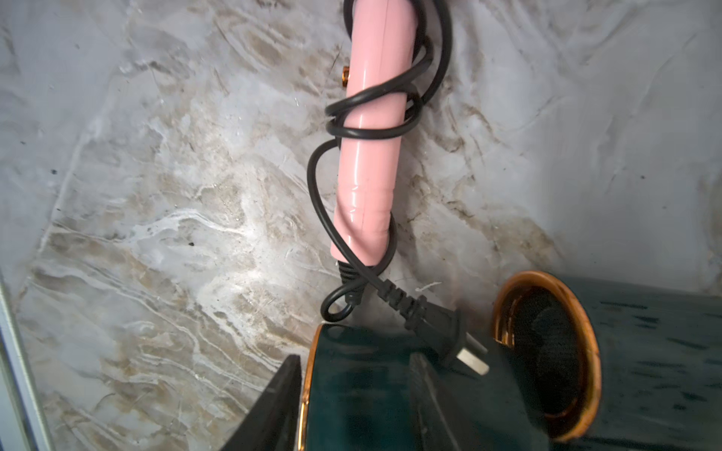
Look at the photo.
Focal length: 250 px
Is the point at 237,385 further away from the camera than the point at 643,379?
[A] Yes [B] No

[A]

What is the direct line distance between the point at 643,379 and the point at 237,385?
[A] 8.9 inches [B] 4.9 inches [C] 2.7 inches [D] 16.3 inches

[A]

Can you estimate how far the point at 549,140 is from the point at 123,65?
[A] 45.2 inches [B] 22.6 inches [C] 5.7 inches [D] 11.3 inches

[D]

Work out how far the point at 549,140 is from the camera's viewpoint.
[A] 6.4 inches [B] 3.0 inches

[A]

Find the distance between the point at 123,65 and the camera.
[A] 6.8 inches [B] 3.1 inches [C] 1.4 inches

[A]

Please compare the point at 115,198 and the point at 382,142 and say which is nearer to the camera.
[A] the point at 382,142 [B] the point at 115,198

[A]

